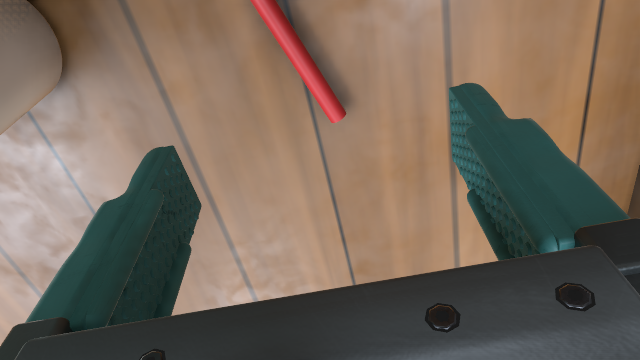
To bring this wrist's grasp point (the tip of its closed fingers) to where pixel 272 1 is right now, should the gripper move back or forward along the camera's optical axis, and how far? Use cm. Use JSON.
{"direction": "forward", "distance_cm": 8.3}

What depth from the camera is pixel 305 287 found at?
378mm

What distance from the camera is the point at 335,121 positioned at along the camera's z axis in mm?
276

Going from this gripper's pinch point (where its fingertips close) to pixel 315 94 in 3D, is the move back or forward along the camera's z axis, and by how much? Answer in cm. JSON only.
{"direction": "forward", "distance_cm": 11.2}

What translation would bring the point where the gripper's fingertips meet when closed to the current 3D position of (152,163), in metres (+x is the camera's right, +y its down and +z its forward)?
(-0.053, 0.005, -0.014)

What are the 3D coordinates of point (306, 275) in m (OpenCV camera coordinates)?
(-0.012, 0.082, 0.370)

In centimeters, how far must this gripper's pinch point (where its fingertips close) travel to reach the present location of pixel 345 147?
14.8

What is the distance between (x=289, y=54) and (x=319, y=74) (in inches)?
0.86

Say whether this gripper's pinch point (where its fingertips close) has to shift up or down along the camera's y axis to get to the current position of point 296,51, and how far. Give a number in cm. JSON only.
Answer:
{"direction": "up", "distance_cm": 6.4}

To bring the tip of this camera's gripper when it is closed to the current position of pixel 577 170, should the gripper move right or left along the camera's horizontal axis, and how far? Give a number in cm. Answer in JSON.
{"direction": "right", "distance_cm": 5.8}

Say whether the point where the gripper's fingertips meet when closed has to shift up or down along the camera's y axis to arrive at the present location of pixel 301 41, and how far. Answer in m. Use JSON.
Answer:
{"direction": "up", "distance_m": 0.071}

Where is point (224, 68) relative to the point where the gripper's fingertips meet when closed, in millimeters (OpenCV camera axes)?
(-58, -59, 113)

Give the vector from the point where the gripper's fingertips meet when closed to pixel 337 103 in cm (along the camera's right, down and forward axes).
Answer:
(1.3, -3.8, 11.8)

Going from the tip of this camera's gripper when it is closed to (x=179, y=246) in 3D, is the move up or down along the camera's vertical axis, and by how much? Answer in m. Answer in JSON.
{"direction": "down", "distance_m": 0.032}

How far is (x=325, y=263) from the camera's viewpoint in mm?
362

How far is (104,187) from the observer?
31.3 cm

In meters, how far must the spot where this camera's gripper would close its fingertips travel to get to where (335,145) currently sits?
0.147

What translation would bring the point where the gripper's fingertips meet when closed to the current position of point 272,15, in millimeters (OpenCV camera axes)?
(-25, -81, 85)

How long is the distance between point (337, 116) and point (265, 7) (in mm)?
78
